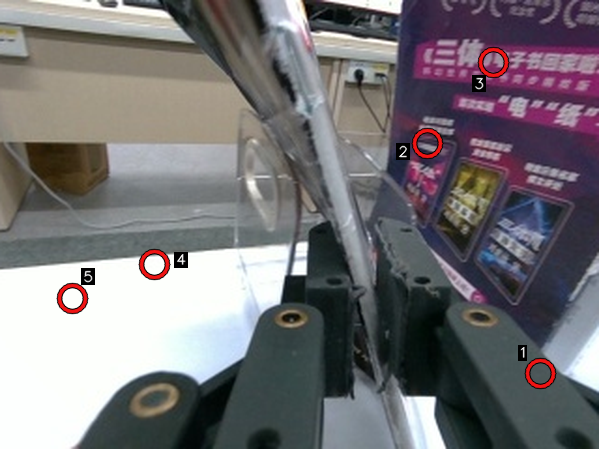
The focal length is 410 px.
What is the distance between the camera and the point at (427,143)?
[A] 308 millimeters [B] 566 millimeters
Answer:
A
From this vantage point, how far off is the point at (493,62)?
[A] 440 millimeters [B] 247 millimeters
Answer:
B
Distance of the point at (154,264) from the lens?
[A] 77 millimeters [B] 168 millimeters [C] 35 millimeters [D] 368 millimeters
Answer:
D
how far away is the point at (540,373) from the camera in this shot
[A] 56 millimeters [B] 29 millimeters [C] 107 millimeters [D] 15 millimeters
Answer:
A
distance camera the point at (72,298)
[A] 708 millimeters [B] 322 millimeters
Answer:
B
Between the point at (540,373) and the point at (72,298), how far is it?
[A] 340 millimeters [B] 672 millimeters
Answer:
A
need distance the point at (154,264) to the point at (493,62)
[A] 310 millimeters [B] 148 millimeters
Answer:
A
